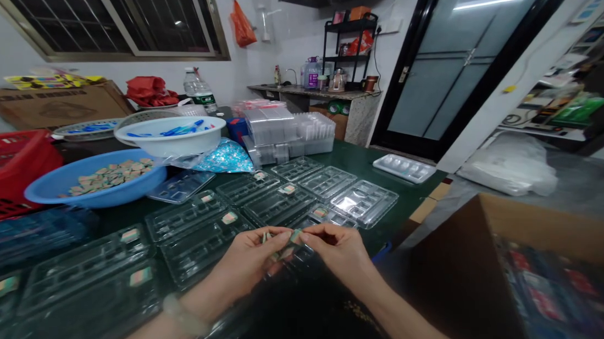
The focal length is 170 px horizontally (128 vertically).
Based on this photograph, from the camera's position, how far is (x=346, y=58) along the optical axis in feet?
4.825

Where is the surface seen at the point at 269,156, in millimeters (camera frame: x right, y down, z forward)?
(-111, -59, 582)

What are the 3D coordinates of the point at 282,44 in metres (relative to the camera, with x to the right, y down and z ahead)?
(-0.220, -1.881, 1.808)

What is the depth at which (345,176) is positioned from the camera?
0.533 metres

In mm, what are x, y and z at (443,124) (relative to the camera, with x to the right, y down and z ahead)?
(1248, -540, 1538)

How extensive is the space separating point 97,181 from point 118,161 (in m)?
0.099

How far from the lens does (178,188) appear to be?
1.624 ft

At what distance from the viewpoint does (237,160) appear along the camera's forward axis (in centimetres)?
55.3

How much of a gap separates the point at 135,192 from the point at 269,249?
1.398 ft

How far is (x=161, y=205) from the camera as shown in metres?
0.439

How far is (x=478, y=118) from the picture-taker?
1.288m

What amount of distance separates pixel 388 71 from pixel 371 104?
38.0 cm

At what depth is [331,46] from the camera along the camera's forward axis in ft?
4.784

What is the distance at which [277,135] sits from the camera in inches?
20.59

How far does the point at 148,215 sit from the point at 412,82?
6.975ft

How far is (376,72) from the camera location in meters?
1.427

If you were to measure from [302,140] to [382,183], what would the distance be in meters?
0.303

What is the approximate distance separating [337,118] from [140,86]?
58.00 inches
